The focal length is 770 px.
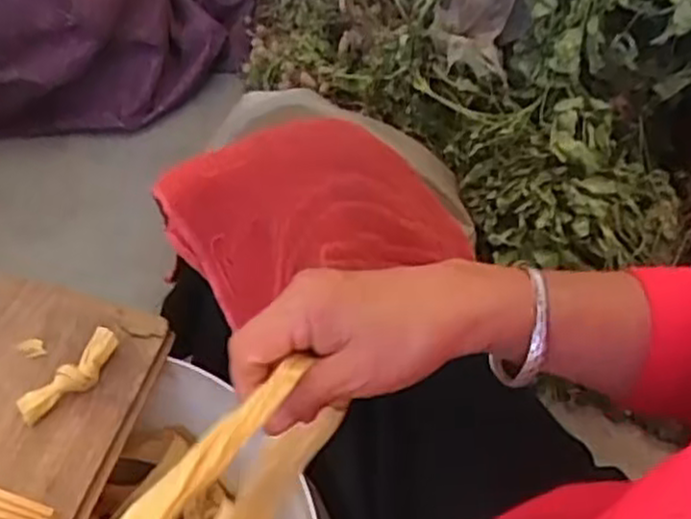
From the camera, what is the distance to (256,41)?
130.6cm

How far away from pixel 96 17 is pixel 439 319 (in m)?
0.957

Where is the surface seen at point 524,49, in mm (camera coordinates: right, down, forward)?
(204, -242, 898)

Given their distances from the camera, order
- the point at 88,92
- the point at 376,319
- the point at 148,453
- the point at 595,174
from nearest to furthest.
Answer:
the point at 376,319
the point at 148,453
the point at 595,174
the point at 88,92

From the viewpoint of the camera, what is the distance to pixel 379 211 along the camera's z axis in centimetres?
47.9

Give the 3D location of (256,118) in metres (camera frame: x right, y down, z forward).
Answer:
(-0.103, -0.162, 0.878)

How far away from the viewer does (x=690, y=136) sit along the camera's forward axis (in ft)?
3.477

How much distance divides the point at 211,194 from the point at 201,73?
31.56 inches

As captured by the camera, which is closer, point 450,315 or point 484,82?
point 450,315

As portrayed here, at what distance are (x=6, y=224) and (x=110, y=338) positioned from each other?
1.939ft

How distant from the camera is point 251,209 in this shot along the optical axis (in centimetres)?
47.6

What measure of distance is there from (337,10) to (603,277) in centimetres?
87.2

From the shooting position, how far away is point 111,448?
1.602ft

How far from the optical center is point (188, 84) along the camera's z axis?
3.954 feet

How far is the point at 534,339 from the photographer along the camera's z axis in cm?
38.6

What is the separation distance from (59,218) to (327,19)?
0.515 m

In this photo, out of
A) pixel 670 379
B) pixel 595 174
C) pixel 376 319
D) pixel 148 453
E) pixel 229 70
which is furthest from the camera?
pixel 229 70

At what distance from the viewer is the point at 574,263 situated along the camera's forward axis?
0.882 m

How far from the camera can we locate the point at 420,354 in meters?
0.364

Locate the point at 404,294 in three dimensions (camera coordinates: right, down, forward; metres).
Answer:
(0.027, 0.016, 0.365)

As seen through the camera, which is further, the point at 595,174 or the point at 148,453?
the point at 595,174

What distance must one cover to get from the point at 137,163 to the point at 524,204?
0.578 m

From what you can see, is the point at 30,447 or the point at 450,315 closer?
the point at 450,315
